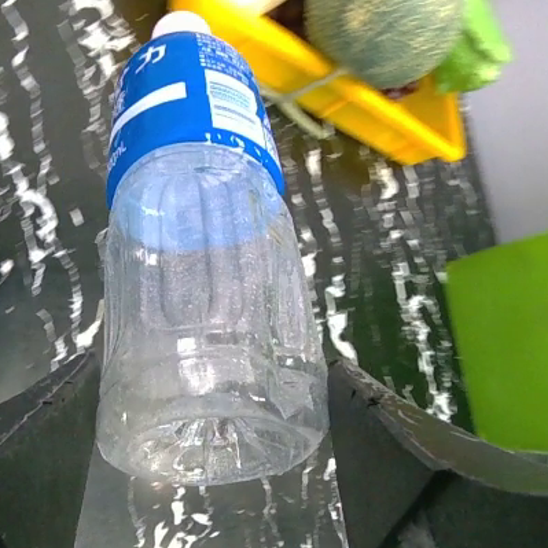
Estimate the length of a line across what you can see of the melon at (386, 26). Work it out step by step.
True size ≈ 11.6 cm
Endpoints: (306, 26), (462, 26)
Size in the image = 462 − 306 = 156 px
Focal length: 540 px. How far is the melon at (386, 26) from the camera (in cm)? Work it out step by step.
Depth = focal length × true size / size in the image = 540 × 11.6 / 156 = 40.2 cm
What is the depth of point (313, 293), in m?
0.487
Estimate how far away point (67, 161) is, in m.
0.356
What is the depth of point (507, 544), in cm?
5.6
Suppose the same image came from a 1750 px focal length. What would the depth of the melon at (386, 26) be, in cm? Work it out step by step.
Depth = focal length × true size / size in the image = 1750 × 11.6 / 156 = 130.1 cm
